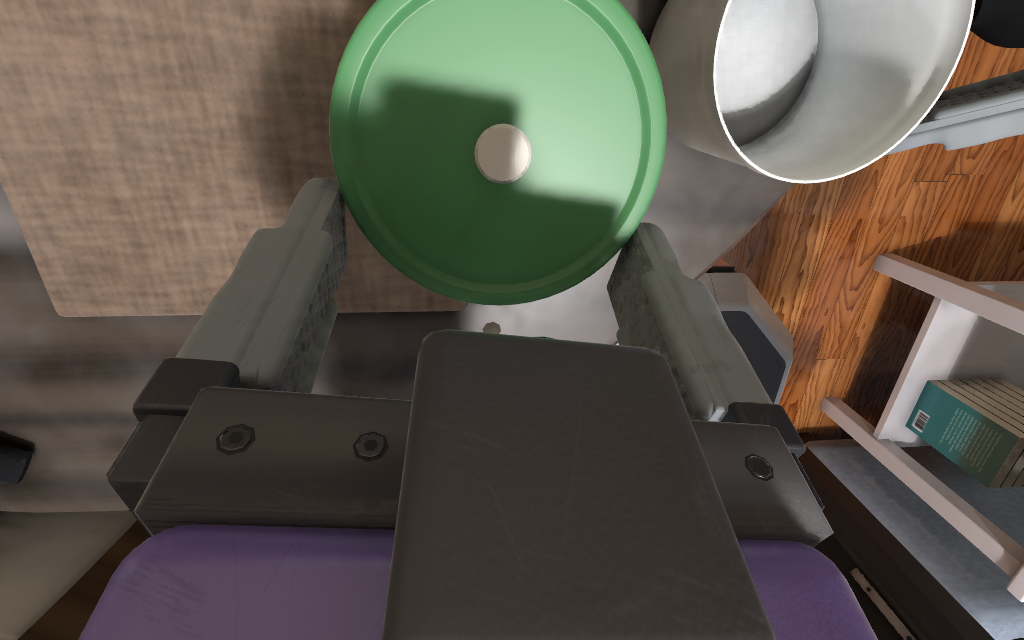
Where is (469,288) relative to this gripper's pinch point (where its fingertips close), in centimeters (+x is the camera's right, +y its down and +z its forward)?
(-0.6, 1.7, -0.5)

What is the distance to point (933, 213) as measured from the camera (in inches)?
43.15

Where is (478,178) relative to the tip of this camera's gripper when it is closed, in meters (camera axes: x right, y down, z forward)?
(-0.002, -0.014, -0.019)

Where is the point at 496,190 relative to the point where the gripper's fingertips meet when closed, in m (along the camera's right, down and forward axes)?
(0.003, -0.011, -0.017)

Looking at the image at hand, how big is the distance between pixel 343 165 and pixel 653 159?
0.288 feet

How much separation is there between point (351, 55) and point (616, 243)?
0.292 ft

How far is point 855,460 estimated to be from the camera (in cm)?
120.9

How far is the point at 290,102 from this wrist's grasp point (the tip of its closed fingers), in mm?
116

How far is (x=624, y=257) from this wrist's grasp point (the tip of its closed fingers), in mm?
45

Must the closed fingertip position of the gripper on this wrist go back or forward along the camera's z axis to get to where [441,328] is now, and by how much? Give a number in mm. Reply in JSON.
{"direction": "forward", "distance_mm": 111}

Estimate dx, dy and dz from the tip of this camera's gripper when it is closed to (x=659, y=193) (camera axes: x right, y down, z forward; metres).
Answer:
(0.084, -0.039, 0.090)

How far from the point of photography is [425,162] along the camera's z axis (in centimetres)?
13.4

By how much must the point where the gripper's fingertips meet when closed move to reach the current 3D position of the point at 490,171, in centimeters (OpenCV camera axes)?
(0.2, -1.5, -2.1)

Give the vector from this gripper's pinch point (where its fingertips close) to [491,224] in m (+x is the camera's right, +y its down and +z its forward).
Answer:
(0.002, -0.002, -0.012)

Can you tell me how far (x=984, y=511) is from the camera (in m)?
1.07

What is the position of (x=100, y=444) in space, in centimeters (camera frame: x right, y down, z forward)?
(-24.0, 7.3, 27.7)

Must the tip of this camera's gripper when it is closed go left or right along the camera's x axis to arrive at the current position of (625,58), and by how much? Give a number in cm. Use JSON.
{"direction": "right", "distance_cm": 3.8}

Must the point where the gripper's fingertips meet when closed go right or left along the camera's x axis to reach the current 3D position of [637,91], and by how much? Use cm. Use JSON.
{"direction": "right", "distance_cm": 4.2}

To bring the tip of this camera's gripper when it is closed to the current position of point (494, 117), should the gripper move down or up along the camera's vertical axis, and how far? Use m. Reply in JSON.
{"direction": "up", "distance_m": 0.029}

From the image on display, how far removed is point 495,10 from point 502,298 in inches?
3.09
